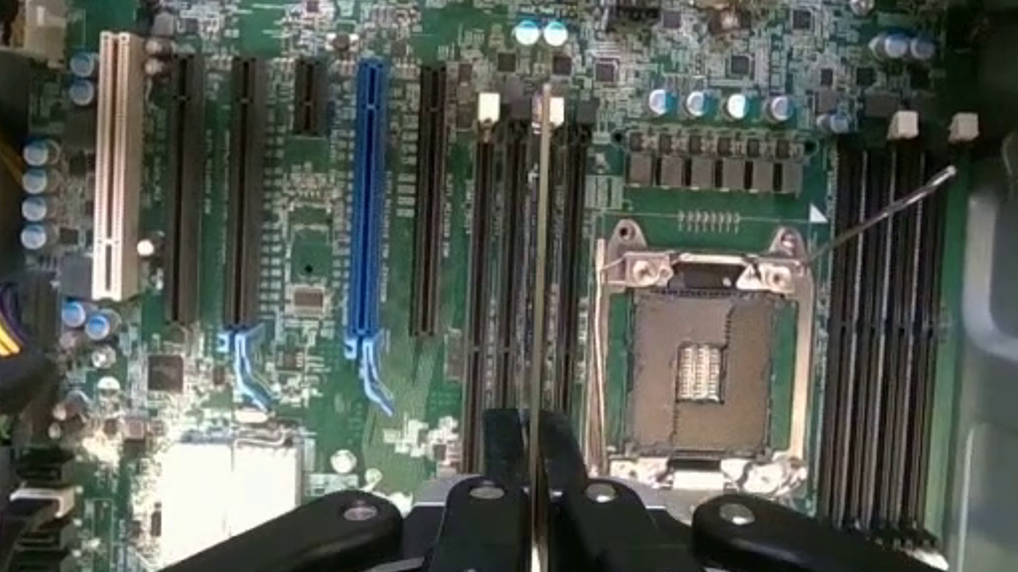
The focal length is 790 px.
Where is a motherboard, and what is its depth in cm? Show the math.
Position in the image: (323, 160)
Edges: (28, 265), (962, 219)
Size in pixels = sqrt((962 - 28)**2 + (265 - 219)**2) = 935 px
Actual size ~ 31.9 cm
Distance from the camera = focal length * actual size / size in pixels = 790 * 31.9 / 935 = 27.0 cm
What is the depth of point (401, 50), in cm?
26.4
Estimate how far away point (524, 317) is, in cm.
26.5
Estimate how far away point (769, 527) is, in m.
0.098
